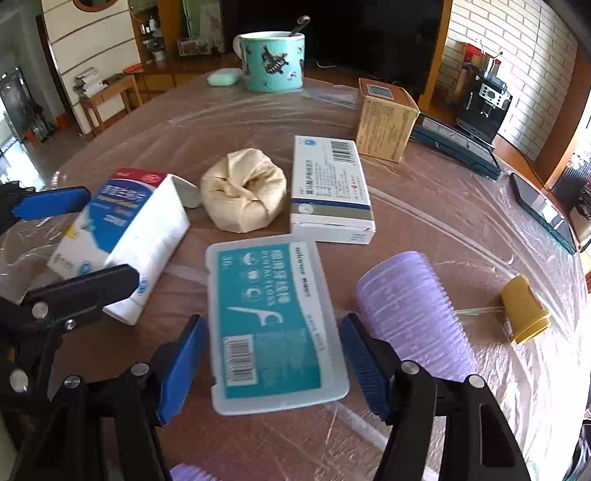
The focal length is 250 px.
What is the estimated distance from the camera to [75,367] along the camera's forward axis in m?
0.091

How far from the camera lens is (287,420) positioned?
9.4 cm

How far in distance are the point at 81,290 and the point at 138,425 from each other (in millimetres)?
56

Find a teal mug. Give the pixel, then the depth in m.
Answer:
(272, 61), 0.248 m

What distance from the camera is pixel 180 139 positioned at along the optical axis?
21.8 centimetres

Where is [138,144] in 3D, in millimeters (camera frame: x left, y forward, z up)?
(168, 218, 109)

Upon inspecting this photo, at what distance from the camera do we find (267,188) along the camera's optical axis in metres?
0.145

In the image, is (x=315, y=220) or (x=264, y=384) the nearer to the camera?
(x=264, y=384)

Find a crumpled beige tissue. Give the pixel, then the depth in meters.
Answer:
(244,188), 0.148 meters

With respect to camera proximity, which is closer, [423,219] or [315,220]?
[315,220]

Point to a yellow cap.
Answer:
[525,308]

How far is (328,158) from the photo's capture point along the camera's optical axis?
0.579 feet

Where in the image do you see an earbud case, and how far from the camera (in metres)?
(223, 77), 0.302 metres

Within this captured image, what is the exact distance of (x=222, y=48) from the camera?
1.312 m

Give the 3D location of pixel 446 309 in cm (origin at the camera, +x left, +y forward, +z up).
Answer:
(-6.9, 9.4, -2.9)

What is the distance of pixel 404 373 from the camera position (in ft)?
0.222

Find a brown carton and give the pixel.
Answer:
[388,119]

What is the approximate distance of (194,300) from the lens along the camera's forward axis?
0.126 m

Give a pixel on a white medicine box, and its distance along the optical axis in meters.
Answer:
(328, 188), 0.157 meters

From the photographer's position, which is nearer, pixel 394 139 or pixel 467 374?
pixel 467 374

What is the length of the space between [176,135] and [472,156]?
1.050 feet

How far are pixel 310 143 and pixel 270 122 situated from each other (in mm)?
76

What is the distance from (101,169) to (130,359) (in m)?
0.205
